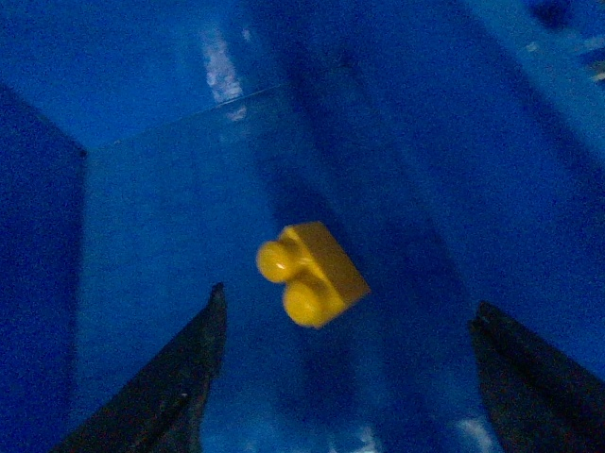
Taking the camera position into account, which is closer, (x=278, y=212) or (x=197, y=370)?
(x=197, y=370)

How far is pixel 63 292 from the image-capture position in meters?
0.311

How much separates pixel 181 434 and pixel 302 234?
21.5 cm

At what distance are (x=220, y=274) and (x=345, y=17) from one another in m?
0.254

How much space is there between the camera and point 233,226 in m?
0.320

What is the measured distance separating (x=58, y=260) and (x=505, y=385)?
0.344 meters

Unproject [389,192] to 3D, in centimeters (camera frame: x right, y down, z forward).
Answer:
(6.3, -3.4, 30.8)

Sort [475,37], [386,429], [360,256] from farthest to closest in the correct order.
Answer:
[360,256] > [386,429] > [475,37]

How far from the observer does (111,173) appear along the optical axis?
37.1 centimetres

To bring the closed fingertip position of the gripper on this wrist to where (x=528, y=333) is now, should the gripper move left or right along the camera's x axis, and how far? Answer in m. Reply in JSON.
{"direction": "right", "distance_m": 0.040}

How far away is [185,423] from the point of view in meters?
0.078

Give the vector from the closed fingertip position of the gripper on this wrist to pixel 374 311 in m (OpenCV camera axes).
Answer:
(0.035, 0.032, 0.167)

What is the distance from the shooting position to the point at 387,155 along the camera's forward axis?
1.067ft

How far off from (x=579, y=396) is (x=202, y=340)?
74 mm

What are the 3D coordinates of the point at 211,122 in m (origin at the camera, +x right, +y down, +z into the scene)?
(-0.099, -0.111, 0.375)

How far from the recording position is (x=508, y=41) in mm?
149

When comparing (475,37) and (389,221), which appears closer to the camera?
(475,37)

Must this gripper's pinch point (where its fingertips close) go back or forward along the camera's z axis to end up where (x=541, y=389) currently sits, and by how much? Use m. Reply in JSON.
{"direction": "back", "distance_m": 0.024}

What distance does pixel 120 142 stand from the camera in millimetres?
384

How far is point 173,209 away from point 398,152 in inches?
8.01

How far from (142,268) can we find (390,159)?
0.754 feet

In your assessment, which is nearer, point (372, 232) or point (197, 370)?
point (197, 370)

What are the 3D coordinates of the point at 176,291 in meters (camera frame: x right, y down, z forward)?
(-0.109, 0.046, 0.305)

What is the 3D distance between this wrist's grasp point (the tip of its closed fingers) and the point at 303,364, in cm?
17.5

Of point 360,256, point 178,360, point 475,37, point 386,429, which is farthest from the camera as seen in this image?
point 360,256

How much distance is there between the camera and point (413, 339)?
0.845 feet

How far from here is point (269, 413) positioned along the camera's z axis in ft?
0.844
